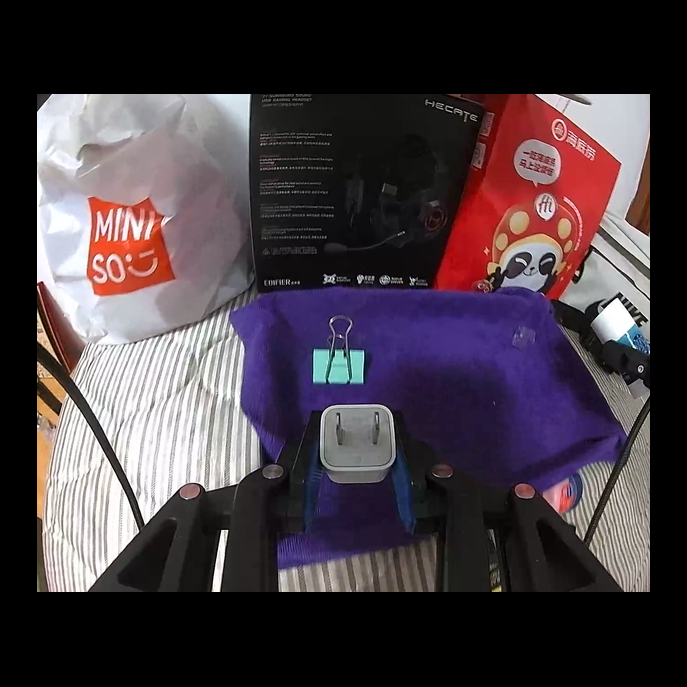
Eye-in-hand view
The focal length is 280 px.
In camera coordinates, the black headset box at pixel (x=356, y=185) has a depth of 9 inches.
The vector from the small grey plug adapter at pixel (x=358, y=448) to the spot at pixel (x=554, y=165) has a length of 13 inches.
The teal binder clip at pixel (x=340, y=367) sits 9 inches from the camera.
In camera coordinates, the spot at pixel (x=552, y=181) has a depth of 8 inches.
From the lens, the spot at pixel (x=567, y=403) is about 9 inches away.
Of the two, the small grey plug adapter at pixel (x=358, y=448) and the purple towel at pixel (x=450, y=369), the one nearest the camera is the small grey plug adapter.
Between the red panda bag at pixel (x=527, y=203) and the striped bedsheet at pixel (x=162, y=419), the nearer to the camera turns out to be the striped bedsheet.
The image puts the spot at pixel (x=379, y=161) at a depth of 8 inches.
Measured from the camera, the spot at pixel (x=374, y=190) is 9 inches away.
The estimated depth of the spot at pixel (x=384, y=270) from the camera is 12 inches.
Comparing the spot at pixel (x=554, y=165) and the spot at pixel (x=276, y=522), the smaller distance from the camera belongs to the spot at pixel (x=276, y=522).
